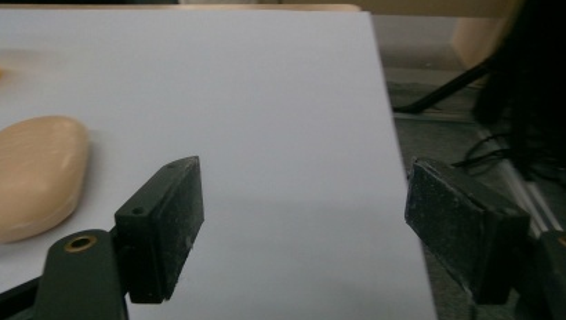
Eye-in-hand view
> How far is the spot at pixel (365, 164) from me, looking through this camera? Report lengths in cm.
17.6
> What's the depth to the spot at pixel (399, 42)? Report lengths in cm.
139.0
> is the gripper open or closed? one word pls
Open
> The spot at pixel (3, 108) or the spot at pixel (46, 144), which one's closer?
spot at pixel (46, 144)
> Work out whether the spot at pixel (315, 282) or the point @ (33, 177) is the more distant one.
point @ (33, 177)
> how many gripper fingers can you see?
two fingers
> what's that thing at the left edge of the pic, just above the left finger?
It's a smooth, rounded tan object, partly cut off by the edge of the frame.
